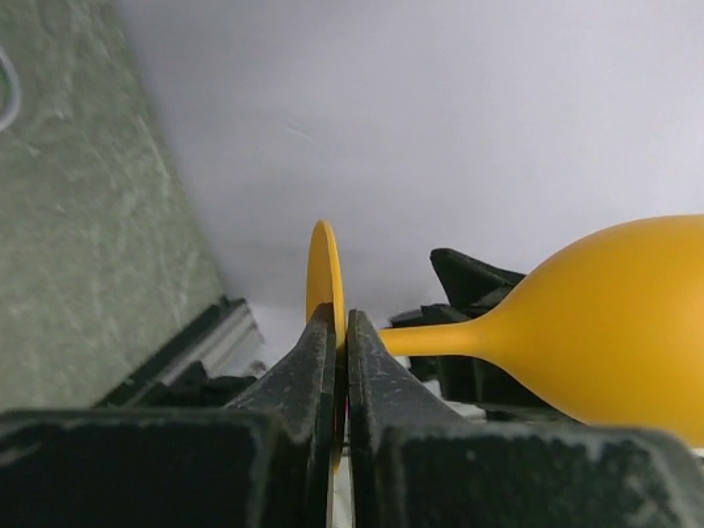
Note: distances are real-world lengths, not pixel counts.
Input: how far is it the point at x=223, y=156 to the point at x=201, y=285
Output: 21.3 cm
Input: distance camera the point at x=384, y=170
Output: 79.9 cm
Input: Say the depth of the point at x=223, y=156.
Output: 83.6 cm
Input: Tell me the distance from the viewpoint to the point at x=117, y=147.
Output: 69.4 cm
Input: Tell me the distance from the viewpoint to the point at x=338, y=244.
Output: 85.5 cm
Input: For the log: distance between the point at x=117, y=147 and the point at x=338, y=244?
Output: 36.2 cm
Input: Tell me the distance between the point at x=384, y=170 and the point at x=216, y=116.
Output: 28.4 cm
